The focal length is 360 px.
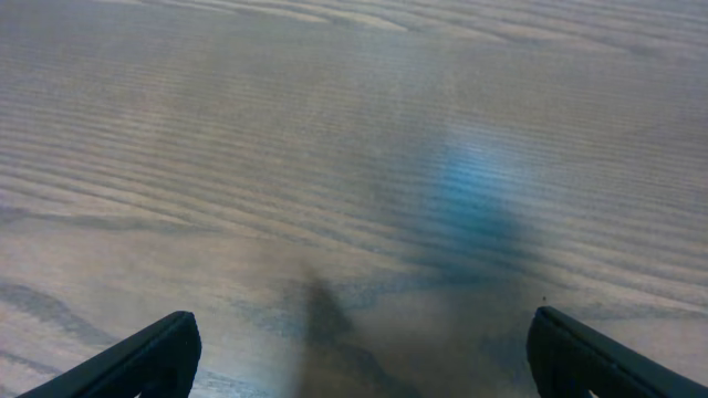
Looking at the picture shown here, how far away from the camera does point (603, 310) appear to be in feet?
0.562

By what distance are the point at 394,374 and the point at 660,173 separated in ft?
0.623

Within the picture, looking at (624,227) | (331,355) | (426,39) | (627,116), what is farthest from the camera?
(426,39)

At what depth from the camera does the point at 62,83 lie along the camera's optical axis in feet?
0.833

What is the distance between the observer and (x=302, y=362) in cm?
16.5

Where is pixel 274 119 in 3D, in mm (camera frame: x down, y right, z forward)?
(-51, -53, 233)

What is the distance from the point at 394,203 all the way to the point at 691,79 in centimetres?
22.2

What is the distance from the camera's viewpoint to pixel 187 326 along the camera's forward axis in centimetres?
9.0

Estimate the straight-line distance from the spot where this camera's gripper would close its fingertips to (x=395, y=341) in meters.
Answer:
0.082

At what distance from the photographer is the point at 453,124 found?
0.226 m

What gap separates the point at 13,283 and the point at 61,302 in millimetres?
31

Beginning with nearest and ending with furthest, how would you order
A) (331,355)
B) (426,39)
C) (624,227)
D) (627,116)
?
(331,355) < (624,227) < (627,116) < (426,39)

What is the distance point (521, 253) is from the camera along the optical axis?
18.6 centimetres

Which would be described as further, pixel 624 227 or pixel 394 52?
pixel 394 52

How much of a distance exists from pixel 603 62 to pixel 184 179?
29.0 cm

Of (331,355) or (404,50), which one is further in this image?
(404,50)

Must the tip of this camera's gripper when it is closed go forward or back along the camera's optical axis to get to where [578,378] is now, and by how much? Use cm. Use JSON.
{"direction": "back", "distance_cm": 1.9}

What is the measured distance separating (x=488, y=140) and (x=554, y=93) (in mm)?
63

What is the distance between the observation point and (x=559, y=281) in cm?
17.8

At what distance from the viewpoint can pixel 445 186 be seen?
206mm

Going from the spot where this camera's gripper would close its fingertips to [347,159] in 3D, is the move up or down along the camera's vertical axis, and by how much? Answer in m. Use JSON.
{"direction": "up", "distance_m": 0.057}

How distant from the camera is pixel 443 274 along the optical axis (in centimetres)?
18.2

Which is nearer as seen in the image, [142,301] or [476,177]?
[142,301]

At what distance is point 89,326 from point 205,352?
0.062 meters

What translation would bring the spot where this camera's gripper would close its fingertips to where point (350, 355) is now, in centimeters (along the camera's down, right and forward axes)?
(3.8, -0.2, 7.0)

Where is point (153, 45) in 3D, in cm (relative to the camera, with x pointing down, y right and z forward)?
(-11.6, -15.4, 27.0)

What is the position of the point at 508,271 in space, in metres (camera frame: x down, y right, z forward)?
(0.037, 0.077, 0.182)
